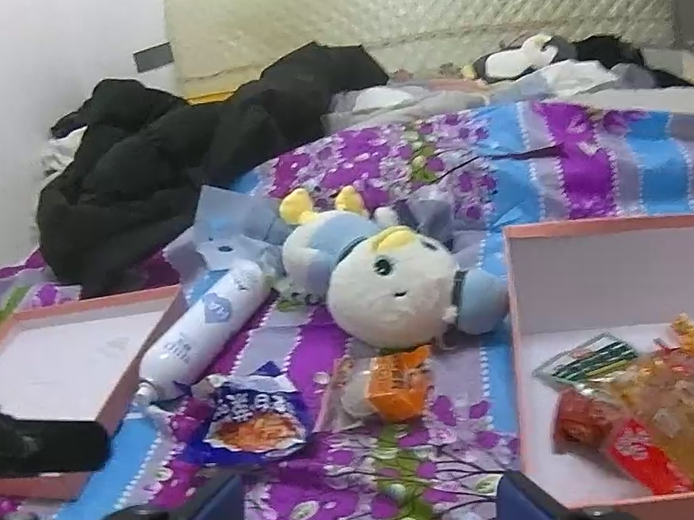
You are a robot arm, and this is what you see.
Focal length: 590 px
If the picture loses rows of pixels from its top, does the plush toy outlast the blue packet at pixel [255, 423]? no
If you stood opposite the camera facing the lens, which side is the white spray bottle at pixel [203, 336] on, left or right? right
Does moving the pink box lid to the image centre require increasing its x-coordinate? yes
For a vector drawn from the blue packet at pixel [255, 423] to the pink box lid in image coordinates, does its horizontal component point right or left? left
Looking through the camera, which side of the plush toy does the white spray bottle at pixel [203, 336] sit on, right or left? left
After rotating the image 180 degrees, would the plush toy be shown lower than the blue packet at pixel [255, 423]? yes
